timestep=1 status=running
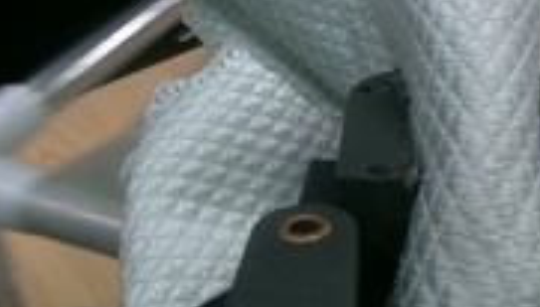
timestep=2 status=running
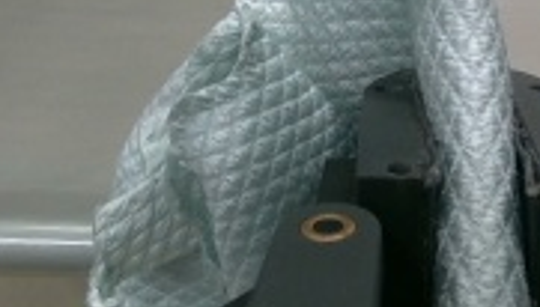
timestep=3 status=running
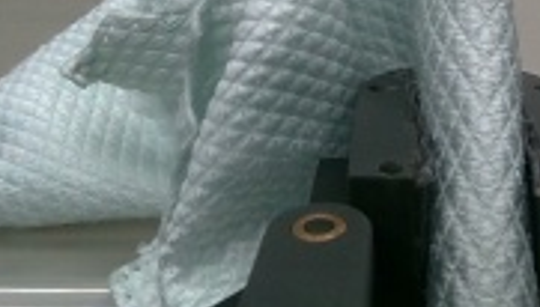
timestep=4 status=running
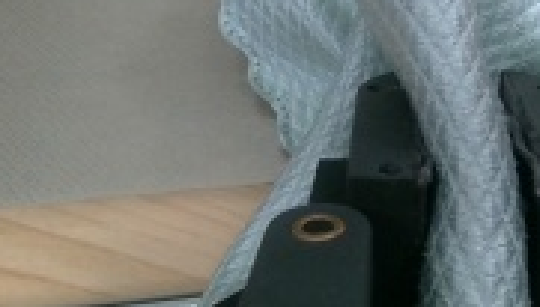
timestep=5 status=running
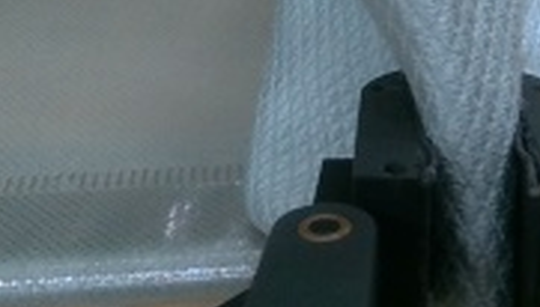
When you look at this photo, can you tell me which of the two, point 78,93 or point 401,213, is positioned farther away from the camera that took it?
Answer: point 78,93
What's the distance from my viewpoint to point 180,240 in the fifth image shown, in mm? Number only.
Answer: 105
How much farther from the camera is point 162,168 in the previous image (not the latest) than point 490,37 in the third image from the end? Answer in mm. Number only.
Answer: 45
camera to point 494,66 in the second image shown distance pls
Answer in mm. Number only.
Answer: 85
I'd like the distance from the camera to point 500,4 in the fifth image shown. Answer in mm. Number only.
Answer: 85
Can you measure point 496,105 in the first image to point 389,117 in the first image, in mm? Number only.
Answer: 16
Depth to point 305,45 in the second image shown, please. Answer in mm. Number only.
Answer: 114
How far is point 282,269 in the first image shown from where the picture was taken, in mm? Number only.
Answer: 67
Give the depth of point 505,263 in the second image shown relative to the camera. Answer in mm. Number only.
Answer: 76
